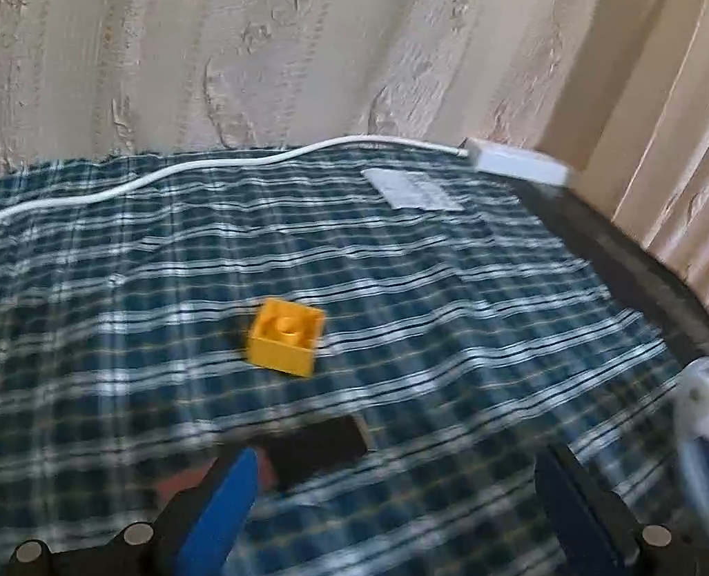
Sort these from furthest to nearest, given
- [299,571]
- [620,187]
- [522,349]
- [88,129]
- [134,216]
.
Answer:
[620,187] → [88,129] → [134,216] → [522,349] → [299,571]

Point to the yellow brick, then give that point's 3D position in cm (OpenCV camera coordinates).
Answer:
[285,336], at (-3.4, 2.3, 20.4)

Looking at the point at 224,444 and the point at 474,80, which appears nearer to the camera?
the point at 224,444

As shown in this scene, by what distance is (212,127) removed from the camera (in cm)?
38.1

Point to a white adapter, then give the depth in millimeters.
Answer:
[515, 159], 504 millimeters

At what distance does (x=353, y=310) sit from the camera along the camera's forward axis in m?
0.256

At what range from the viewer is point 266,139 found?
16.26 inches

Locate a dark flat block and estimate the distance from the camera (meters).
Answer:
[318, 445], 0.162 meters

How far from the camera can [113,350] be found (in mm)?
196

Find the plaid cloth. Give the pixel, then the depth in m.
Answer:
[55,411], 0.160 m

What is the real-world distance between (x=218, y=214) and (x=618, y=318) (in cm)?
33.4

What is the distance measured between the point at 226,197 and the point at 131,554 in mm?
305

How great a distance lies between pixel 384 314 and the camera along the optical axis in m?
0.257

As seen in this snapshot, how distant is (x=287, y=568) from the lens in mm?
135

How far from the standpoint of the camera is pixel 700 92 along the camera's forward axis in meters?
0.426

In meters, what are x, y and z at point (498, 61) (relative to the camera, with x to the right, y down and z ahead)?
(0.160, -0.270, 0.426)

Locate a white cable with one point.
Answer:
(124,189)

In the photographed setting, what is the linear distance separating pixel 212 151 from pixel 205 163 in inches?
1.64

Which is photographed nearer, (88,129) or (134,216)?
(134,216)

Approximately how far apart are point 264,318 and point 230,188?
0.581 feet

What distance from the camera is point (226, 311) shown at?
0.773ft

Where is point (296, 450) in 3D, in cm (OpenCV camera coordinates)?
(-2.4, 6.3, 15.8)
